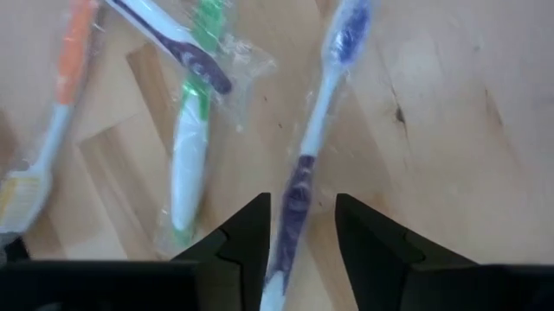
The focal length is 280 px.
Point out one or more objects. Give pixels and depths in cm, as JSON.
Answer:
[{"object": "white-and-purple handle", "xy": [305, 164], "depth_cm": 11.9}]

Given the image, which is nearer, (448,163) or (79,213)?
(448,163)

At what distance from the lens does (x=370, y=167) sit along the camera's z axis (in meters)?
0.116

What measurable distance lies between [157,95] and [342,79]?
0.083 meters

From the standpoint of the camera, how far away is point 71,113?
0.444 feet

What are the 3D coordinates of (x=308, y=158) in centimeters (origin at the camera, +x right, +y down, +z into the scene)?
(1.3, 0.1, 11.9)

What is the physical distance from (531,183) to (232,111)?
122 mm

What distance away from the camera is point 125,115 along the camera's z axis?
5.19 inches

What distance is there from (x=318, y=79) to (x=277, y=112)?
0.072ft

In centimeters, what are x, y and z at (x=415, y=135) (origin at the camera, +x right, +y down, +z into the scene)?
(5.5, -0.9, 11.2)

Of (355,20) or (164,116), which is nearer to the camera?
(355,20)

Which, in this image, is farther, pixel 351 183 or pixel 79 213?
pixel 79 213

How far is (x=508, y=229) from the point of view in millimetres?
110

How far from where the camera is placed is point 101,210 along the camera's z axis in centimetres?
13.9

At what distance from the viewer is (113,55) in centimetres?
13.0

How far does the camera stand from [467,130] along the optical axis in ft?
0.357

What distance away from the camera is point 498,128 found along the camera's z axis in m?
0.107

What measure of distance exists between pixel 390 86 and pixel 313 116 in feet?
0.107
